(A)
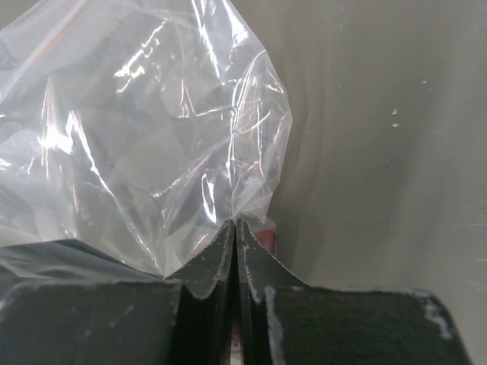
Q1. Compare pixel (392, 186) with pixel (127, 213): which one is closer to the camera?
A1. pixel (392, 186)

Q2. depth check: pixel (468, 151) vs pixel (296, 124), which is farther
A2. pixel (296, 124)

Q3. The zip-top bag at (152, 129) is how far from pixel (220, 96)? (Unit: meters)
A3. 0.05 m

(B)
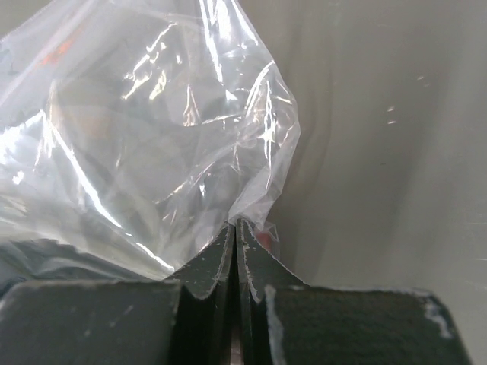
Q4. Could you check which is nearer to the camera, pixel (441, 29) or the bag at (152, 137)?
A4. pixel (441, 29)

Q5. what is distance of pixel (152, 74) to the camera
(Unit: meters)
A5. 0.18 m

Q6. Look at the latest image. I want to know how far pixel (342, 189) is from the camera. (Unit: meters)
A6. 0.14 m

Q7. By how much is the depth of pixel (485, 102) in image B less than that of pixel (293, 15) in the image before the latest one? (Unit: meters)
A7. 0.03 m

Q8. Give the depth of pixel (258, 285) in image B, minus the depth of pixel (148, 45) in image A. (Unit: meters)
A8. -0.10 m

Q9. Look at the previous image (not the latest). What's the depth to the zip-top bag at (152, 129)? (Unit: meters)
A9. 0.18 m

